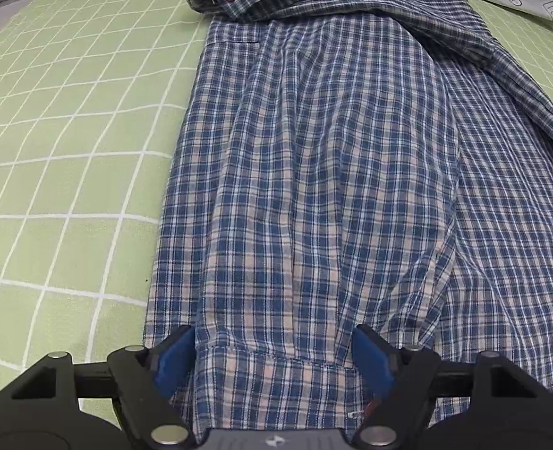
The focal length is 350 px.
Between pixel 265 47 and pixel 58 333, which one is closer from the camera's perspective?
pixel 58 333

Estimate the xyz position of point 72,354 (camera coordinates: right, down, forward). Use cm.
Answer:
(-10.3, 6.4, 14.8)

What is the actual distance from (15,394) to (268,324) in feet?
0.348

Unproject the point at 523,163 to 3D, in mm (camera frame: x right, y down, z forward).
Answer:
(199, -53, 231)

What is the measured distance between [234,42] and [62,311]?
0.766ft

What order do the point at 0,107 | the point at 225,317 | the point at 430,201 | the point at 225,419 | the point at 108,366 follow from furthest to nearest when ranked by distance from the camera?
1. the point at 0,107
2. the point at 430,201
3. the point at 225,317
4. the point at 225,419
5. the point at 108,366

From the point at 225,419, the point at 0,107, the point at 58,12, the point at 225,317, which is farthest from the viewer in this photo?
the point at 58,12

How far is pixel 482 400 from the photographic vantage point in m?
0.063

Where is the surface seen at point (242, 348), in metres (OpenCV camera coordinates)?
(-0.014, 0.050, 0.138)

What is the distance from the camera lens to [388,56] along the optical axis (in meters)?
0.243

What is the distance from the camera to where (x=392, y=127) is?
19.7 cm

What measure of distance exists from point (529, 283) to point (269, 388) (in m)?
0.172

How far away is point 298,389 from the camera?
13.5cm

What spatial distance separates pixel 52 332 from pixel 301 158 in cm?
16.9

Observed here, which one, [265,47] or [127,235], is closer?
[127,235]

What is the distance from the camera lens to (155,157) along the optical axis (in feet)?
0.693

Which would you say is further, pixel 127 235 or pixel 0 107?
pixel 0 107

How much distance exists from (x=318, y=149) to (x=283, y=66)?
0.261 feet

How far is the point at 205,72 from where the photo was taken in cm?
23.6

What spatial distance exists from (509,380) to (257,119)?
187mm

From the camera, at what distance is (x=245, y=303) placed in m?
0.150

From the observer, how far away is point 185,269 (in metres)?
0.167

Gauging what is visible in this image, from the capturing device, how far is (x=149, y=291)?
0.163 meters
